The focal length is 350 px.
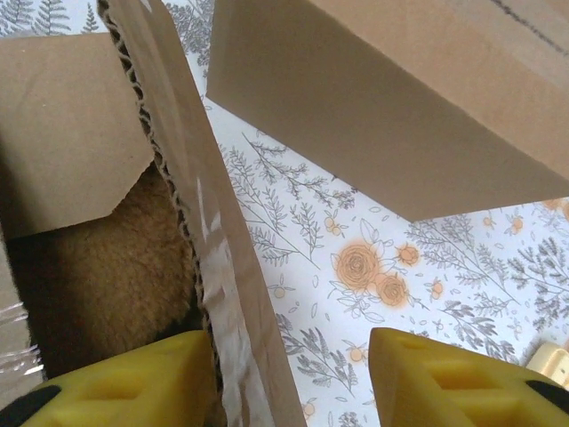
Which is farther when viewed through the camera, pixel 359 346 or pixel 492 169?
pixel 359 346

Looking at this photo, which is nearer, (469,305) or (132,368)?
(132,368)

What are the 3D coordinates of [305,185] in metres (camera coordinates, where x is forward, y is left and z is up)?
(0.318, -0.017, 0.025)

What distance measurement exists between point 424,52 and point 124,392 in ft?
0.604

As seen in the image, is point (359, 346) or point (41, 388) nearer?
point (41, 388)

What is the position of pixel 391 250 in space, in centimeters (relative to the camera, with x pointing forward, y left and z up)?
(33.3, -10.0, -3.6)

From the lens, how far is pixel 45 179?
0.117 metres

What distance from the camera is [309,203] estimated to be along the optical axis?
0.317 meters

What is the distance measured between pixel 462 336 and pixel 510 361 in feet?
0.214

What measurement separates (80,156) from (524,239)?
1.414 feet

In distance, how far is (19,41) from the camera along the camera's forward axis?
4.52 inches

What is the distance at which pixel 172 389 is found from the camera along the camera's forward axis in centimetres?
6.6

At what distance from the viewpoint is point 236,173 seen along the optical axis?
0.302 m

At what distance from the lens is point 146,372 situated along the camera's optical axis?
0.071 m

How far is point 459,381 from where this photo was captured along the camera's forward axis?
7.3cm

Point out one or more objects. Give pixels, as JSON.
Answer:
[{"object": "express box", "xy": [222, 267]}]

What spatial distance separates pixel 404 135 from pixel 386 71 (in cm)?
5.5

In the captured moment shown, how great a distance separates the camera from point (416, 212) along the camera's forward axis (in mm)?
315
